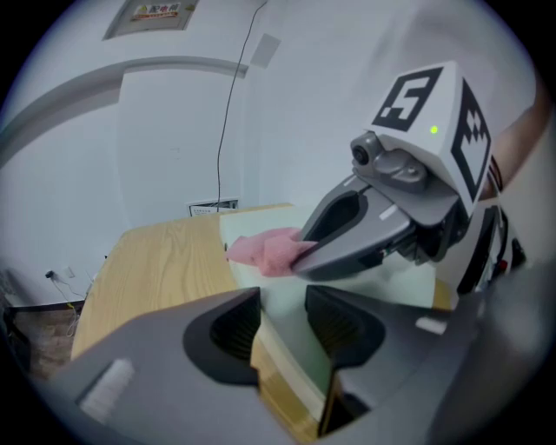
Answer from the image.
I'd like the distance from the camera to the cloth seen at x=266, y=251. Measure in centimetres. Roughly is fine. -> ~12 cm
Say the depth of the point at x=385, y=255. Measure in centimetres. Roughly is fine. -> ~8 cm
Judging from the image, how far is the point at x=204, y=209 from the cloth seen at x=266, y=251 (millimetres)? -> ~689 mm
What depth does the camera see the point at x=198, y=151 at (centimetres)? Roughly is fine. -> ~56 cm
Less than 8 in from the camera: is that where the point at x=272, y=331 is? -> yes
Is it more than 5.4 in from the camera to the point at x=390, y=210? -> no
